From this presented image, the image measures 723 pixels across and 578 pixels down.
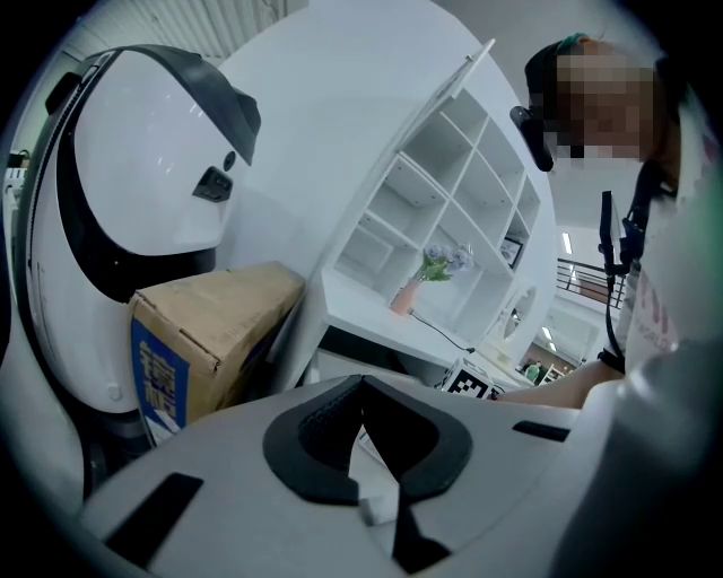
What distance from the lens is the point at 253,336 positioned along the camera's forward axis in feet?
0.830

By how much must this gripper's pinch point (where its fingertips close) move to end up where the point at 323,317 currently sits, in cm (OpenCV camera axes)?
(-6.0, -1.4, 12.8)

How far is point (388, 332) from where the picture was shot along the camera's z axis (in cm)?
29.7

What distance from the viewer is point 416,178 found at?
0.578m

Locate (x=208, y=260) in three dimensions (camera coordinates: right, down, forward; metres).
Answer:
(-0.517, -0.102, 0.464)

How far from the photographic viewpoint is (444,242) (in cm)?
92.6

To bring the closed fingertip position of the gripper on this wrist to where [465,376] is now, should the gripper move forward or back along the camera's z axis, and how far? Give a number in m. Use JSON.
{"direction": "forward", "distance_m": 0.105}

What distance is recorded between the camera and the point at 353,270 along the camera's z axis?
0.836m

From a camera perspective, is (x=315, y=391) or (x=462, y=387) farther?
(x=462, y=387)

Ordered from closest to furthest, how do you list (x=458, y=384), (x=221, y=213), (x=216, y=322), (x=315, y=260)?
1. (x=216, y=322)
2. (x=458, y=384)
3. (x=221, y=213)
4. (x=315, y=260)

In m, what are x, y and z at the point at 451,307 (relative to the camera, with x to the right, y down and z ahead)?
(0.619, 0.120, 1.080)

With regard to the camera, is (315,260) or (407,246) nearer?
(407,246)

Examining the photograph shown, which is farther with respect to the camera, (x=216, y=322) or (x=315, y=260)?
(x=315, y=260)

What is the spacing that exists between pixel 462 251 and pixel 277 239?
74.4cm

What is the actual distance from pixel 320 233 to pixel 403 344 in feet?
2.119

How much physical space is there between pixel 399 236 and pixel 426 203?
0.283 meters

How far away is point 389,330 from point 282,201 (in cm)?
72.3

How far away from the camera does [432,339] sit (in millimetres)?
469

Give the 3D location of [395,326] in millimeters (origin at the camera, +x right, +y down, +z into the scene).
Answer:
(81, 84, 378)

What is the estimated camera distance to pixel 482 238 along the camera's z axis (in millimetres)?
706

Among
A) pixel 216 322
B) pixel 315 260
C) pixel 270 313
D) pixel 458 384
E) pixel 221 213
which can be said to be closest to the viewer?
pixel 216 322

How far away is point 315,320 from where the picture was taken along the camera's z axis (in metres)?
0.282

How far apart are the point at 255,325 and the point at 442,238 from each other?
3.269 ft

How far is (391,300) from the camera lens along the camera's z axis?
2.153ft

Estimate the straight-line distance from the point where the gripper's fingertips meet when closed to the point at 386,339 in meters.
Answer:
0.160

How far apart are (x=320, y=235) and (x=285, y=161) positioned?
1.269ft

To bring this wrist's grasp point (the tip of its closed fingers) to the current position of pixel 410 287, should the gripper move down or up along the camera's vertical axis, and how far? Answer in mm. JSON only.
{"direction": "up", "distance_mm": 63}
